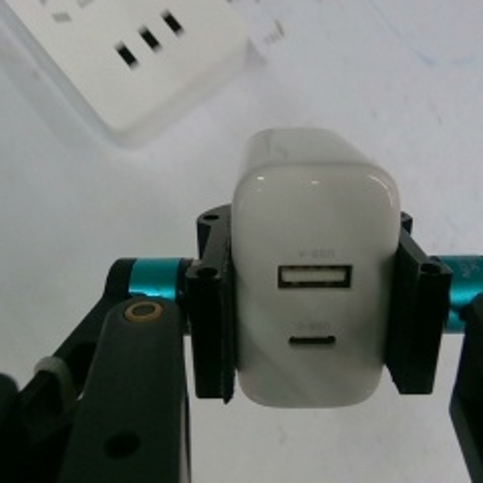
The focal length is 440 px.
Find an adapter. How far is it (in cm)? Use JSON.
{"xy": [314, 206], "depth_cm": 8.7}
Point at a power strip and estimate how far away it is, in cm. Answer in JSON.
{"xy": [143, 53], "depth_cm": 21.0}
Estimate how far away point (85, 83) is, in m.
0.21
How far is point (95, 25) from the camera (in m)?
0.21
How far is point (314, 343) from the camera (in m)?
0.10
